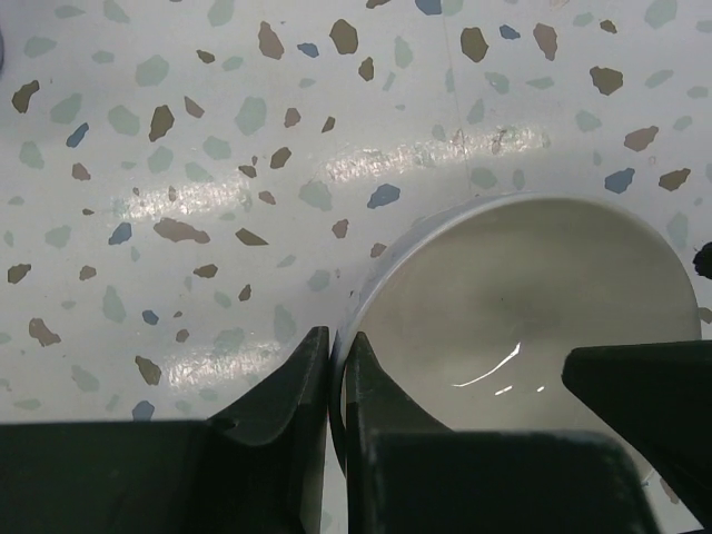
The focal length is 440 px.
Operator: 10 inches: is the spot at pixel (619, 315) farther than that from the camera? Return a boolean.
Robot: false
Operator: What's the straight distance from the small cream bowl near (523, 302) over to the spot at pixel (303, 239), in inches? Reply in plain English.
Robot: Straight-line distance, the small cream bowl near (523, 302) to the spot at pixel (303, 239): 4.8 inches.
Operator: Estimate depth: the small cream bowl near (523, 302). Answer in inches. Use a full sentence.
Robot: The estimated depth of the small cream bowl near (523, 302) from the camera is 6.9 inches.
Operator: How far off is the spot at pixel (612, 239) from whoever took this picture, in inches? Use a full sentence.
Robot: The scene depth at the spot at pixel (612, 239) is 5.4 inches.
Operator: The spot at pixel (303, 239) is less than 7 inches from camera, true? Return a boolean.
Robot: false
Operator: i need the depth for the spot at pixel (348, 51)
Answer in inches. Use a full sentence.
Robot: The spot at pixel (348, 51) has a depth from the camera of 9.2 inches.
